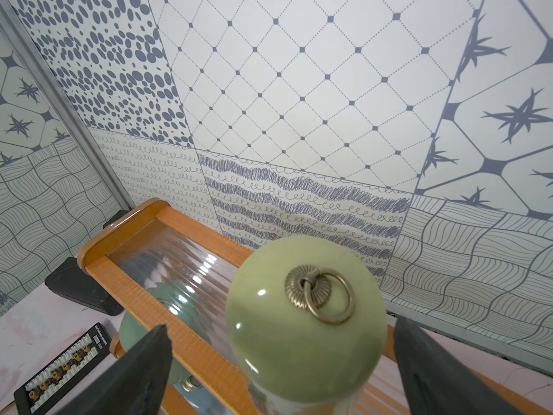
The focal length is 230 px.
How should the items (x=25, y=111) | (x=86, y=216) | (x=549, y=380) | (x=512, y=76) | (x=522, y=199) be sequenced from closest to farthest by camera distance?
(x=512, y=76) < (x=522, y=199) < (x=549, y=380) < (x=25, y=111) < (x=86, y=216)

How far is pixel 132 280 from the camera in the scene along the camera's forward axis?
0.23 metres

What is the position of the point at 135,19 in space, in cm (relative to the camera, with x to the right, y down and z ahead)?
(-22.2, -27.7, 36.4)

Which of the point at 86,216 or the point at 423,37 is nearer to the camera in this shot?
the point at 423,37

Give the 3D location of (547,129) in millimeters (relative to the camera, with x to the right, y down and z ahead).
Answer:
(277, -74, 229)

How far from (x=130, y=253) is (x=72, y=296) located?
1.278 ft

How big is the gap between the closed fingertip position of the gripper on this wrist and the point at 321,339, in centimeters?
1.6

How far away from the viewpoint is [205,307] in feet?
0.69

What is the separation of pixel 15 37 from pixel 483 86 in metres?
0.82

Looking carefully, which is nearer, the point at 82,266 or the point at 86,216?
the point at 82,266

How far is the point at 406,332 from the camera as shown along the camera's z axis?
8.6 centimetres

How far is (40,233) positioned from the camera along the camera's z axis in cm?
61.7

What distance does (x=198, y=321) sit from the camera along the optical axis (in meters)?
0.20

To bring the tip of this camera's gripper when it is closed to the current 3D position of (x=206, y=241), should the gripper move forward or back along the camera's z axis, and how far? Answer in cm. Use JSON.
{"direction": "forward", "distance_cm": 16.4}

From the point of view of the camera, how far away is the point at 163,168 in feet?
1.92

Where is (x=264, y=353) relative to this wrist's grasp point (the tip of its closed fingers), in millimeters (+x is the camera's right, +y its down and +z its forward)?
(-7, 8, 1)

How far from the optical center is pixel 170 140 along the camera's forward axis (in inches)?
19.93

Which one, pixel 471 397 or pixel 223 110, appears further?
pixel 223 110

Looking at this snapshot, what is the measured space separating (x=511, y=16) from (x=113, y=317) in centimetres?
75.6

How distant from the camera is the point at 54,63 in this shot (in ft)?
1.72

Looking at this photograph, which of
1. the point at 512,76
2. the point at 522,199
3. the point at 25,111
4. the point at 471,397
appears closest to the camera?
the point at 471,397

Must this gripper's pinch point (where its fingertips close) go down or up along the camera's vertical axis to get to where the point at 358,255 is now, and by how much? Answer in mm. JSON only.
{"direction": "down", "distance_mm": 39}

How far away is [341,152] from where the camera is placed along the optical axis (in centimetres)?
34.3

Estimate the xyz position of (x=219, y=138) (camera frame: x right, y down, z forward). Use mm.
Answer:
(-106, -121, 436)

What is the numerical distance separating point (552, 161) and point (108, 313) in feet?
2.48

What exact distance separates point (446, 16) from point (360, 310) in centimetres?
26.8

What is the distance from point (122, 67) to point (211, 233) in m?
0.39
